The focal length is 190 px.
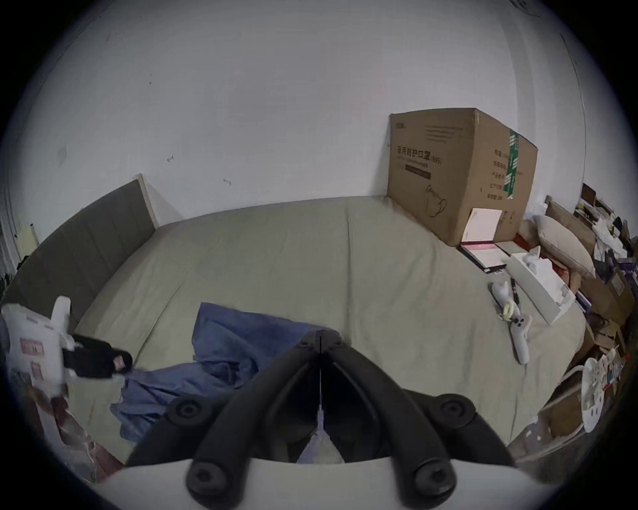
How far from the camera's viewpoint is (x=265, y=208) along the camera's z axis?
93.5 cm

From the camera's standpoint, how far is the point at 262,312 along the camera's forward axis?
39.1cm

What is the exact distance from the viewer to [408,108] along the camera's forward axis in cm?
76.8

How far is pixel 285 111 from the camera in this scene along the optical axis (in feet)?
2.453

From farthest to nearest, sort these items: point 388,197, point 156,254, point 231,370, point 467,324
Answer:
point 388,197, point 156,254, point 467,324, point 231,370

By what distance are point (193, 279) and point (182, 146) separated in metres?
0.806

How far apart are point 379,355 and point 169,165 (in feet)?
4.227

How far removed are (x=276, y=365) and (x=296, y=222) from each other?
2.363ft

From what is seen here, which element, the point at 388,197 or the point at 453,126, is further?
the point at 388,197

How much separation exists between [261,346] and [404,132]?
1021 mm

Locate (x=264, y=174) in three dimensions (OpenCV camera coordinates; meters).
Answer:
(-0.289, -0.434, 0.921)

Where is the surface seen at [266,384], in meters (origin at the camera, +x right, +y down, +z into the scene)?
(-0.020, 0.049, 0.059)

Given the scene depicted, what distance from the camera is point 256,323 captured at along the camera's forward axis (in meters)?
0.362

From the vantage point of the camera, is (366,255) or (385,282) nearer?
(385,282)

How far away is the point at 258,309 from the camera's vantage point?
1.307 ft

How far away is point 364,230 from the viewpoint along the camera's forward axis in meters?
0.677

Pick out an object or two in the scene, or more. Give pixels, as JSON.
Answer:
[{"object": "pillow", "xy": [566, 245]}, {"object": "white controller", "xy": [517, 331]}]

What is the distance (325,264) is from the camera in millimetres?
525
